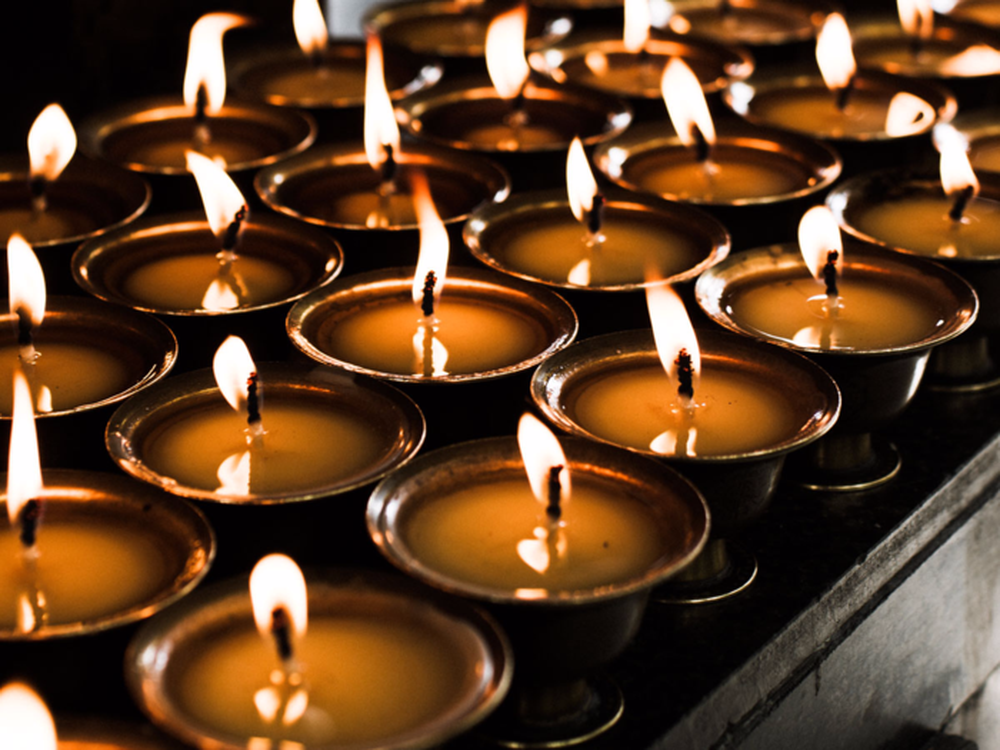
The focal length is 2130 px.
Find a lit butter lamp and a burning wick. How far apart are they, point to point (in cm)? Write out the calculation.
Lit butter lamp: at (545, 559), depth ≈ 45.7 cm
Burning wick: at (255, 409), depth ≈ 50.0 cm
Gap in the image plane ≈ 7.4 cm
Depth gap = 50.0 - 45.7 = 4.3 cm
Total distance = √(gap in the image plane² + depth gap²) = √(7.4² + 4.3²) = 8.6 cm
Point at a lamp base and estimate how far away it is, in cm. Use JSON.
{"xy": [556, 715], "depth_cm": 46.7}
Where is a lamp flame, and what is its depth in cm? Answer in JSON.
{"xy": [23, 452], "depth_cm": 45.2}
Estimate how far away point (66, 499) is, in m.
0.47
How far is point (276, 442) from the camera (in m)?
0.50
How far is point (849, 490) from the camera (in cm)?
56.3
